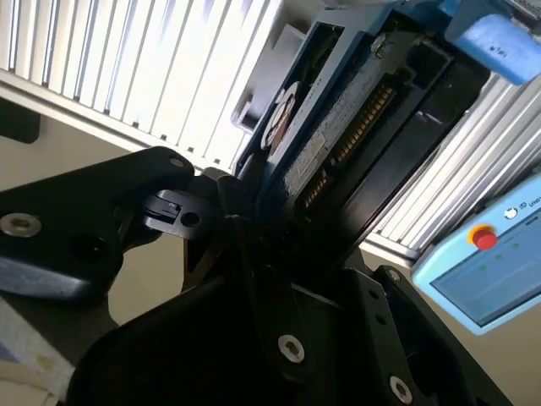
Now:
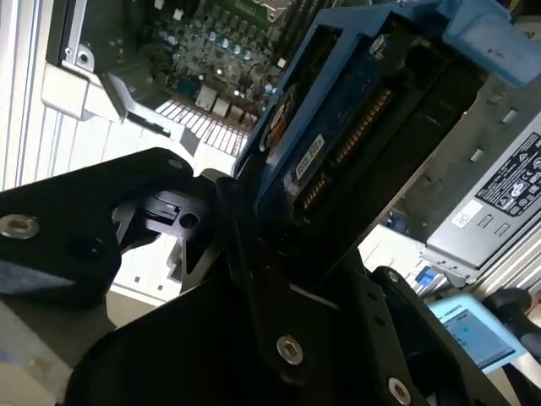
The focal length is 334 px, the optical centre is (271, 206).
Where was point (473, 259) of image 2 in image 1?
out of view
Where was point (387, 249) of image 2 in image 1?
out of view
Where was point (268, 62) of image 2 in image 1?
out of view
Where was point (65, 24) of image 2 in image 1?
out of view
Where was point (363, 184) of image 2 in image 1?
moved
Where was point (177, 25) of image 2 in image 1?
out of view
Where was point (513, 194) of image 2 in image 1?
out of view
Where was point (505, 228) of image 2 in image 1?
out of view
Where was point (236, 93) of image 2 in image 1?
out of view
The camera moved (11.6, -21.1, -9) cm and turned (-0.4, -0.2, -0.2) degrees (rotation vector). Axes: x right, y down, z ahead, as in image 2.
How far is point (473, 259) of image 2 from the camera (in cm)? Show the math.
Match in image 1: out of view, so can't triangulate
Depth by eye ~ 31.6 cm
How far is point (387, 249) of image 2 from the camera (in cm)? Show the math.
Match in image 1: out of view, so can't triangulate
Depth by eye ~ 30.8 cm
